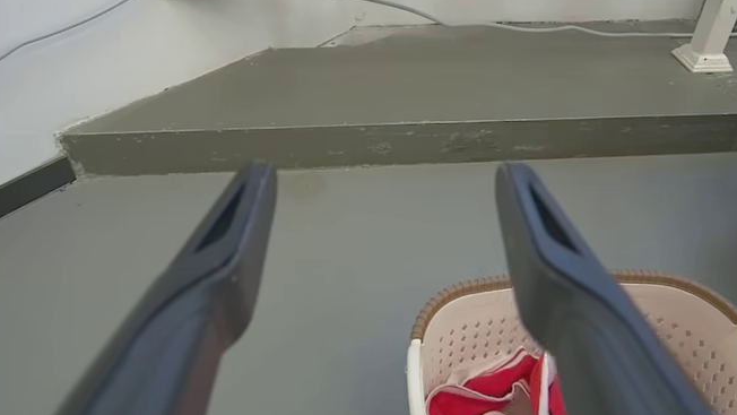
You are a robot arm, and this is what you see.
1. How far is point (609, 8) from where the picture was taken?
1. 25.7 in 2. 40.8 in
2
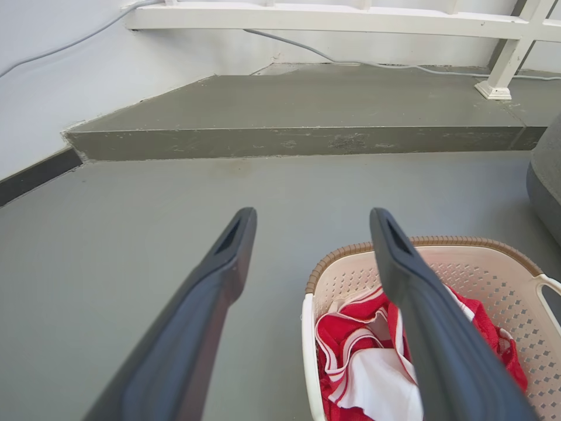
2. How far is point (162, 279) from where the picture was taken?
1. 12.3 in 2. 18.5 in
2
